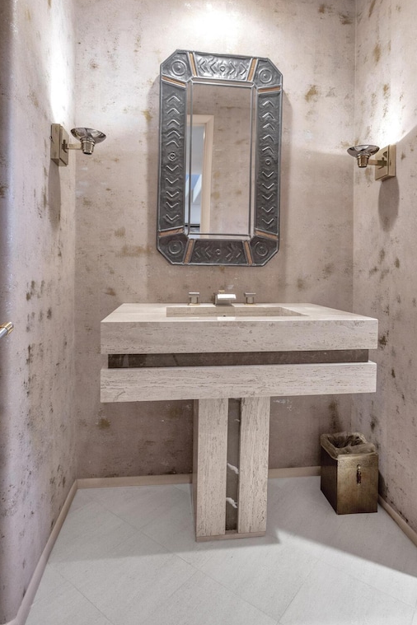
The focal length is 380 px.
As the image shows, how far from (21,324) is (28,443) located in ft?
1.32

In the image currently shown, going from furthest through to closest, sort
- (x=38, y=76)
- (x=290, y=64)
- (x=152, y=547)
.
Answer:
(x=290, y=64)
(x=152, y=547)
(x=38, y=76)

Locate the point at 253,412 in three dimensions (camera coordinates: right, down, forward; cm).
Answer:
(18, 40, 158)

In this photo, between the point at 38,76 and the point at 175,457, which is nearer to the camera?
the point at 38,76

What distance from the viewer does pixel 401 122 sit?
5.20 ft

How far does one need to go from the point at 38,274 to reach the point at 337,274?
1473 millimetres

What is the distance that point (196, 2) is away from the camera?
180 centimetres

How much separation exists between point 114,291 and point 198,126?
0.92 m

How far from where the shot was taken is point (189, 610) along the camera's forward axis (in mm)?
1316

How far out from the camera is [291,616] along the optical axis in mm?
1293

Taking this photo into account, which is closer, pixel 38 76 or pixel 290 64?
pixel 38 76

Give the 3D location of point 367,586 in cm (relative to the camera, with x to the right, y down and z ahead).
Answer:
(55, 94, 141)

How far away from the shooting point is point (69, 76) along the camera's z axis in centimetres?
167

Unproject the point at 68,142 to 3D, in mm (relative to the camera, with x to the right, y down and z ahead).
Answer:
(-588, -722, 1567)

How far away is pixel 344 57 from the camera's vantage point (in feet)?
6.33

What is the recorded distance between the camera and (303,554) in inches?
61.5

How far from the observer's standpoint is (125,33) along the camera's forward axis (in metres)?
1.78

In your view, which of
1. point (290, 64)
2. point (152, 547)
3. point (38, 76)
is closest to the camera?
point (38, 76)

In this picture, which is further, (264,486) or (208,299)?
(208,299)

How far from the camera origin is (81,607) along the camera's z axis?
4.34 ft

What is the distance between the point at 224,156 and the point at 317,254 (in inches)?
27.7

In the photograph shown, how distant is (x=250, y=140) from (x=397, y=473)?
66.2 inches

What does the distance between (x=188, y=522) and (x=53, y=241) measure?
1.32 m
